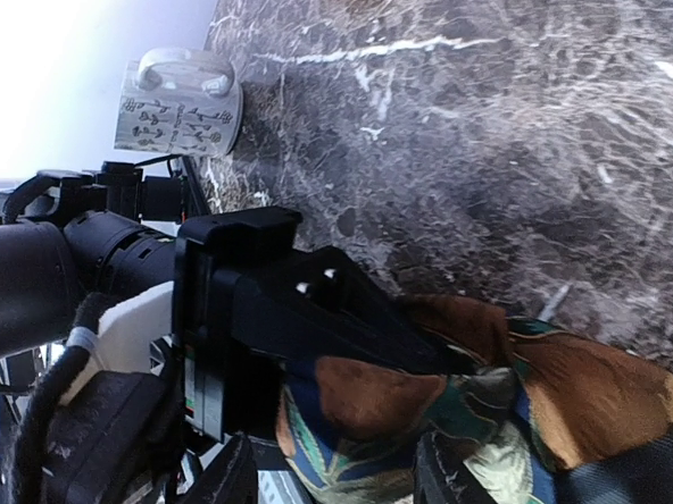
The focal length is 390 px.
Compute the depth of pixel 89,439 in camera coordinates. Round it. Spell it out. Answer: Seven centimetres
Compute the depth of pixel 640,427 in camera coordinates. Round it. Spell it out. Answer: Eight centimetres
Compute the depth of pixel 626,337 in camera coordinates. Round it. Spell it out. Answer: Nine centimetres
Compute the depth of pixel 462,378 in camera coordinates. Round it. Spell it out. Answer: Ten centimetres
